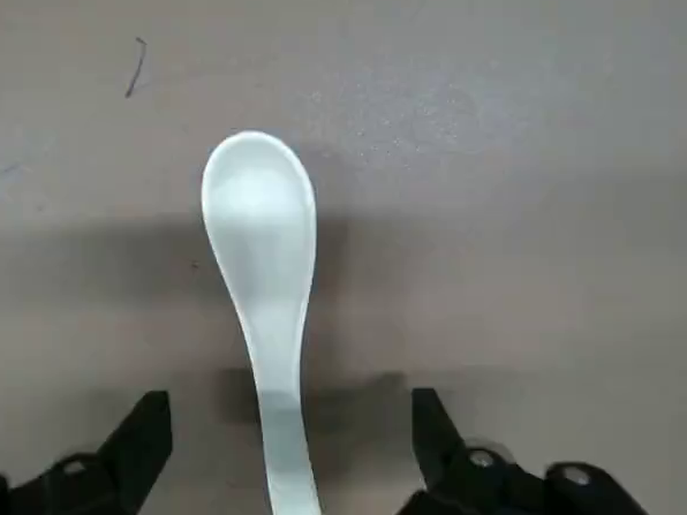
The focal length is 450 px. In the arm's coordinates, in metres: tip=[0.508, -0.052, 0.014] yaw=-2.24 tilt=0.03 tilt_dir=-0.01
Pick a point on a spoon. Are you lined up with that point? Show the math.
Spoon: pixel (257, 201)
Where the gripper would land: (295, 396)
Error right in the image: about -0.011 m
Error up in the image: about 0.068 m
Image right, in the arm's axes = (cos(yaw), sin(yaw)) = (cos(-2.24), sin(-2.24)) = (-0.620, -0.784)
Image up, in the arm's axes = (-sin(yaw), cos(yaw)) = (0.784, -0.620)
Move = error right * image right + error up * image up = -0.011 * (-0.620, -0.784) + 0.068 * (0.784, -0.620) = (0.060, -0.034) m
New position = tip + move = (0.508, -0.052) + (0.060, -0.034) = (0.568, -0.086) m
Length of the move = sqrt(0.060^2 + (-0.034)^2) = 0.069 m
Lined up (within 0.02 m)? 0.069 >= 0.02, so no
